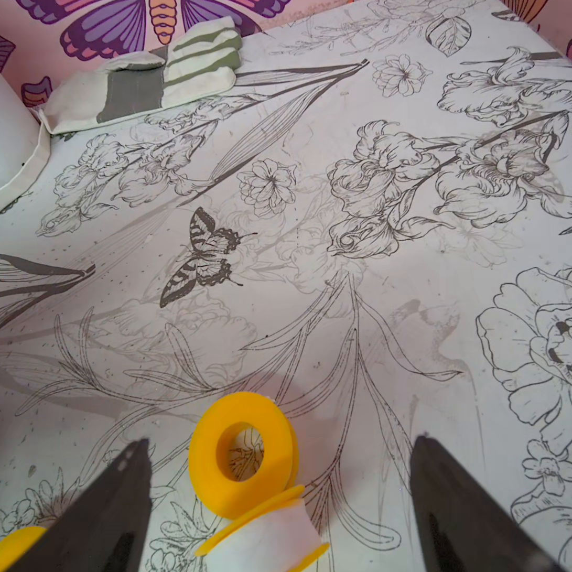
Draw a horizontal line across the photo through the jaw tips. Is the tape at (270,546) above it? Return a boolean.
False

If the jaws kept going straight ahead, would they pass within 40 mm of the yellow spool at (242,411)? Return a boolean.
False

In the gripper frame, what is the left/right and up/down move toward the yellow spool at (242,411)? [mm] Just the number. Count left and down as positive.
(+23, +75)

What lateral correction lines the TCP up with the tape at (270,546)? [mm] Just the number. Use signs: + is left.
+5

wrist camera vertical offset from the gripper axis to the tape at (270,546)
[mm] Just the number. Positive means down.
+77

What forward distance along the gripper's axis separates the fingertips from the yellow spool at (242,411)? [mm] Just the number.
83

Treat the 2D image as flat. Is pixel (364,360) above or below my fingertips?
Above

